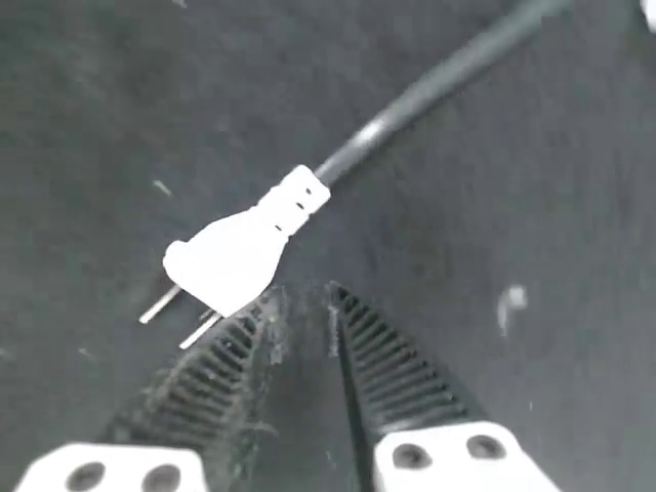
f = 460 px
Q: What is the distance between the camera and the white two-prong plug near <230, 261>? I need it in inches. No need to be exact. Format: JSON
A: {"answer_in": 5}
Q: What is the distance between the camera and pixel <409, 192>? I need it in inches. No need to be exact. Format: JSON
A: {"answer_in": 5}
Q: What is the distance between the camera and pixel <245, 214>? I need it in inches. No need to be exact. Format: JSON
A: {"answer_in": 5}
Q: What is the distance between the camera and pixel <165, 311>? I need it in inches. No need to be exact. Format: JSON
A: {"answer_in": 5}
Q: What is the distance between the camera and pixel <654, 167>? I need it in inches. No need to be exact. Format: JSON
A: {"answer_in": 6}
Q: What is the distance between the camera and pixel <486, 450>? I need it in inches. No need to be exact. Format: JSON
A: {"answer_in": 3}
